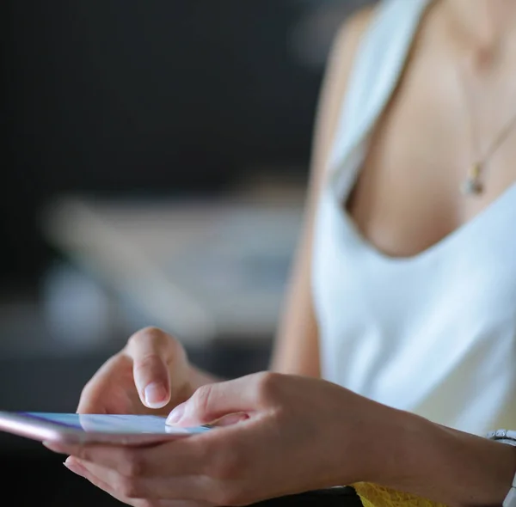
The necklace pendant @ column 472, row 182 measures 0.4 inches across.
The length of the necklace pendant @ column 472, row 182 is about 0.7 inches.
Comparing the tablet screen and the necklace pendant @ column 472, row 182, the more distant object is the necklace pendant.
